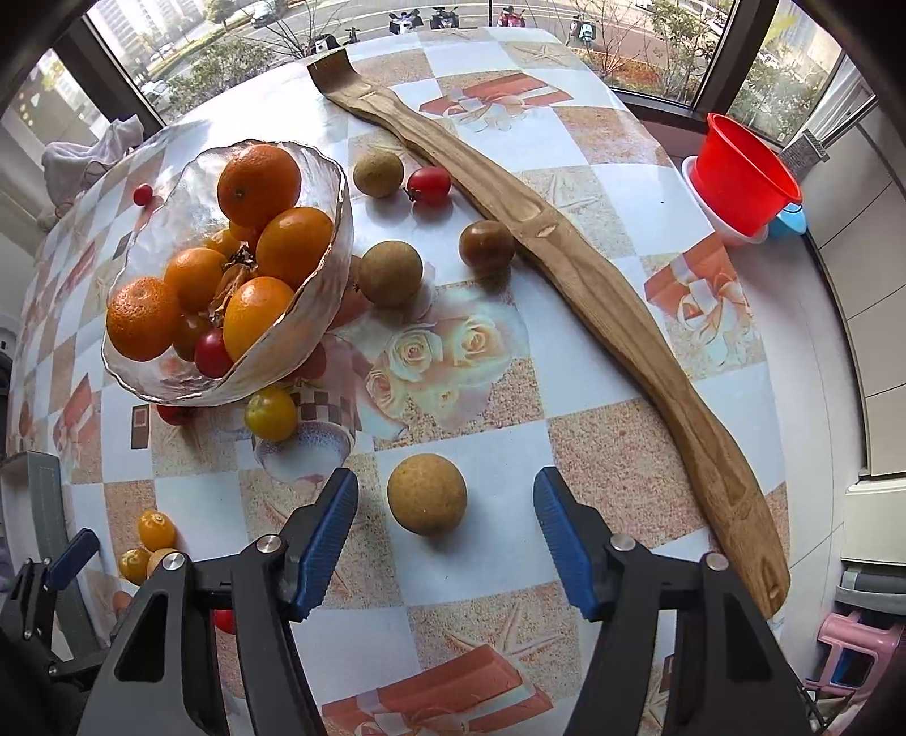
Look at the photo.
If the image were flipped top-to-bottom, would the red tomato at column 213, row 354 lie to the right or left of the tan longan at column 426, row 494?

left

Which direction, right or left, in the image should the red tomato at column 213, row 354 be carried to place it onto the tan longan at column 426, row 494?

right

